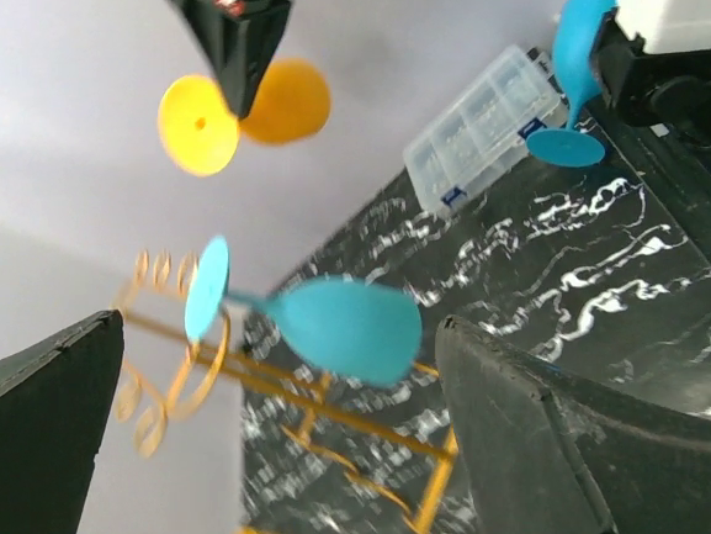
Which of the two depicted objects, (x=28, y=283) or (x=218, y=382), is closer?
(x=28, y=283)

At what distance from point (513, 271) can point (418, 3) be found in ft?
1.135

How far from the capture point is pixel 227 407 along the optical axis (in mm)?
932

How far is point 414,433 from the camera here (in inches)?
24.71

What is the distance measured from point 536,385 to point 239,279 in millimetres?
931

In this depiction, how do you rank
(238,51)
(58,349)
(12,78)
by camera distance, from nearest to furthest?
(58,349) → (238,51) → (12,78)

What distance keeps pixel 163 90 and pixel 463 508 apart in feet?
2.016

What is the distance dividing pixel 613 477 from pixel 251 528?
821 millimetres

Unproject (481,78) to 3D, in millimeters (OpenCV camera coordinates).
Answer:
(164, -249, 726)

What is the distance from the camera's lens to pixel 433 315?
0.681 meters

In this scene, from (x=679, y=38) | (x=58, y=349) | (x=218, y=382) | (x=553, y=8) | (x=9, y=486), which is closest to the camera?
(x=9, y=486)

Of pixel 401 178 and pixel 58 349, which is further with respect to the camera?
pixel 401 178

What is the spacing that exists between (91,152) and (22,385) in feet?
2.454

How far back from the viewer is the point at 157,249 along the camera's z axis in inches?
35.66

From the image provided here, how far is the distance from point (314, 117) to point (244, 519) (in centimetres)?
64.9

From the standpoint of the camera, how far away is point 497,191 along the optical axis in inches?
26.73

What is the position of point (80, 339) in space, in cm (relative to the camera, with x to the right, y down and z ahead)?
(-6.3, 1.7, 11.5)

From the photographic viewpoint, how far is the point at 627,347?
1.617 ft

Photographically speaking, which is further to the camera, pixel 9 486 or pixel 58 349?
pixel 58 349

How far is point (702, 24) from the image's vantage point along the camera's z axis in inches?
15.34

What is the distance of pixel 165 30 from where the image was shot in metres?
0.625

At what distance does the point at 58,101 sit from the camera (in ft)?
2.189

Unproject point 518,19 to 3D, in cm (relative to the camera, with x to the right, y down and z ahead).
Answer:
(20.4, -31.5, 70.0)
